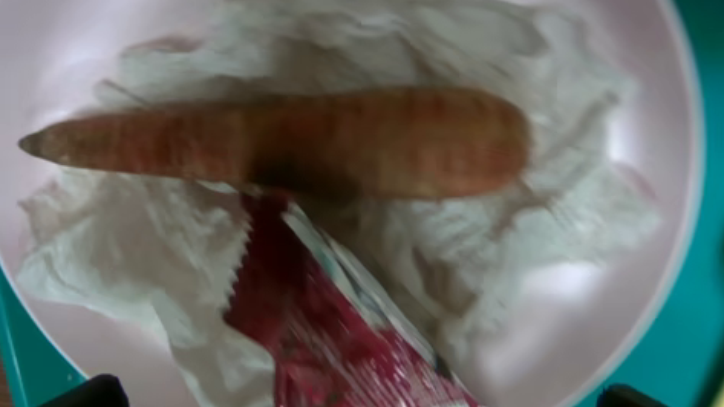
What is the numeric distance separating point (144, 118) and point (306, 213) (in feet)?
0.15

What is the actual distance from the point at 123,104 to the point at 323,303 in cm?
7.1

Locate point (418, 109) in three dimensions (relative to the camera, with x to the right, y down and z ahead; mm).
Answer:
(13, -22, 117)

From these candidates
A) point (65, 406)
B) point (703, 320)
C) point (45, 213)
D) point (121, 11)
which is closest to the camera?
point (65, 406)

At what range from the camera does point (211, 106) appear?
0.411 feet

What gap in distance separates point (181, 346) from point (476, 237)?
0.09m

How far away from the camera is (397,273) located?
13.8 centimetres

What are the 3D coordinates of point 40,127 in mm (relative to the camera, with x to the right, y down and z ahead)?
(-81, -19, 126)

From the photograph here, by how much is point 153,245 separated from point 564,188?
113mm

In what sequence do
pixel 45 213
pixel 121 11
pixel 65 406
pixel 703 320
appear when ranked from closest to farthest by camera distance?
pixel 65 406 < pixel 121 11 < pixel 45 213 < pixel 703 320

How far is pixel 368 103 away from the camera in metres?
0.12

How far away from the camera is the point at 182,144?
0.398 ft

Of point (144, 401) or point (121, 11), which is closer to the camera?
point (121, 11)

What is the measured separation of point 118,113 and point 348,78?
5.8cm

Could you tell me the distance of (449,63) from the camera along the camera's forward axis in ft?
0.40

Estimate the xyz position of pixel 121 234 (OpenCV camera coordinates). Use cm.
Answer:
(-6.7, 0.9, 13.9)

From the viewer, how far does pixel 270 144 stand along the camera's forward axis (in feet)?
0.39

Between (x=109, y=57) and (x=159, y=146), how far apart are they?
25 mm

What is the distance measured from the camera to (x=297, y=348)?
123 mm

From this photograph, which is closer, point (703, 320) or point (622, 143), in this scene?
point (622, 143)

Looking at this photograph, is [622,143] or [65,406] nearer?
[65,406]

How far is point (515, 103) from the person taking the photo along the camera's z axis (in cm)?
12.3

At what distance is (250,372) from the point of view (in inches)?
5.43
